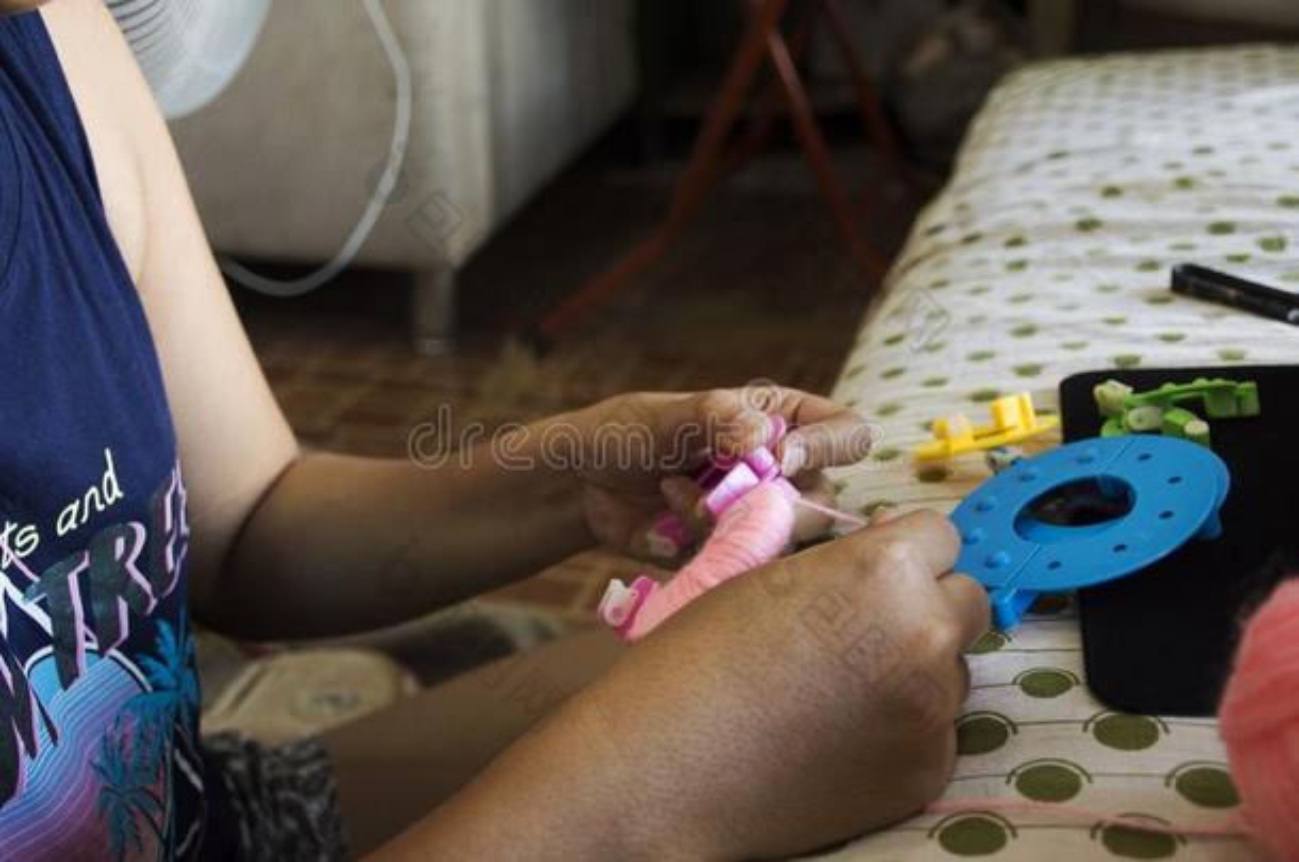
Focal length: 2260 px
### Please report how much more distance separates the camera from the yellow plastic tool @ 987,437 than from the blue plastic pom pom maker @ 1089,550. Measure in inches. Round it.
Something like 5 inches.

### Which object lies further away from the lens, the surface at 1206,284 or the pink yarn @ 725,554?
Farther: the surface at 1206,284

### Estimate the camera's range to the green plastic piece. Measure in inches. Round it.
That's 33 inches.

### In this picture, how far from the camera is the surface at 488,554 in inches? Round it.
About 38 inches.

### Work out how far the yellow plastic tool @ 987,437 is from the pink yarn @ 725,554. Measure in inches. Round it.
6 inches

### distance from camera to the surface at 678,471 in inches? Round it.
I'd estimate 35 inches.

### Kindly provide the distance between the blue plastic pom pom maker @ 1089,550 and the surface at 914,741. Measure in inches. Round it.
I'd say 5 inches.

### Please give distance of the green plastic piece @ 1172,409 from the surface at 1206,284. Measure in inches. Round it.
Close to 6 inches.

